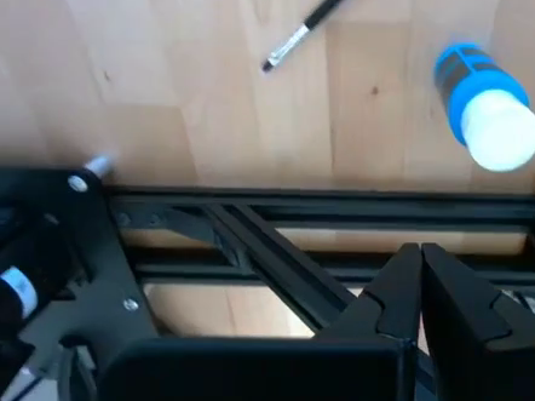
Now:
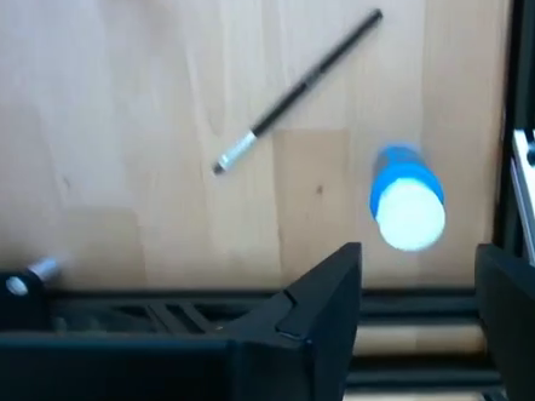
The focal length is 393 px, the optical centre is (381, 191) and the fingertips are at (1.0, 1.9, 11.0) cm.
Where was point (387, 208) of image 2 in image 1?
[477, 125]
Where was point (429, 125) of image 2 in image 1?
[501, 21]
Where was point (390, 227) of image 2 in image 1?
[481, 146]
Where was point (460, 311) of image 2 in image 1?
[511, 219]
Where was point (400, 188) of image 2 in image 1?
[489, 102]
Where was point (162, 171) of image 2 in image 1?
[207, 66]
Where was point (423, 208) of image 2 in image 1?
[518, 128]
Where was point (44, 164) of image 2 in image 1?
[80, 56]
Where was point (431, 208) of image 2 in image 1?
[527, 128]
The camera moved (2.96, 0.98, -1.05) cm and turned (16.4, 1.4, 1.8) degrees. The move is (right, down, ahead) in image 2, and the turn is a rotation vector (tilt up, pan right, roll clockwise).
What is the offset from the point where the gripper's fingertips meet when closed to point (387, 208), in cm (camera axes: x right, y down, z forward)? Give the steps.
In image 1: (477, 125)
Lens distortion: small
Corrected for the turn = (477, 125) rotated by (-16.4, -1.4, -1.8) degrees = (466, 236)
Shift in x = 466 − 387 = 79 px
Pixels from centre = 466 − 381 = 85 px
Depth = (focal length × move right − pixels from centre × move ahead) ÷ shift = (393 × 2.96 − 85 × (-1.05)) ÷ 79 = (1163.28 − (-89.25)) ÷ 79 = 1252.53 ÷ 79 = 15.9 cm
Right of the camera = (x − centre x) × depth ÷ focal length = (387 − 381) × 15.9 ÷ 393 = 0.2 cm
Down from the camera = (y − centre y) × depth ÷ focal length = (208 − 191) × 15.9 ÷ 393 = 0.7 cm
From the fingertips = (right, down, depth) − fingertips = (0.2, 0.7, 15.9) − (1.0, 1.9, 11.0) = (-0.8, -1.2, 4.9) cm
Would closing now pinch that exact spot? no
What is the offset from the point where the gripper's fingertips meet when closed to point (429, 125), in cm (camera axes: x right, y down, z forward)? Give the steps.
In image 1: (501, 21)
Lens distortion: small
Corrected for the turn = (501, 21) rotated by (-16.4, -1.4, -1.8) degrees = (479, 140)
Shift in x = 479 − 429 = 50 px
Pixels from centre = 479 − 381 = 98 px
Depth = (focal length × move right − pixels from centre × move ahead) ÷ shift = (393 × 2.96 − 98 × (-1.05)) ÷ 50 = (1163.28 − (-102.9)) ÷ 50 = 1266.18 ÷ 50 = 25.3 cm
Right of the camera = (x − centre x) × depth ÷ focal length = (429 − 381) × 25.3 ÷ 393 = 3.1 cm
Down from the camera = (y − centre y) × depth ÷ focal length = (125 − 191) × 25.3 ÷ 393 = -4.2 cm
From the fingertips = (right, down, depth) − fingertips = (3.1, -4.2, 25.3) − (1.0, 1.9, 11.0) = (2.1, -6.1, 14.3) cm
Would closing now pinch that exact spot? no
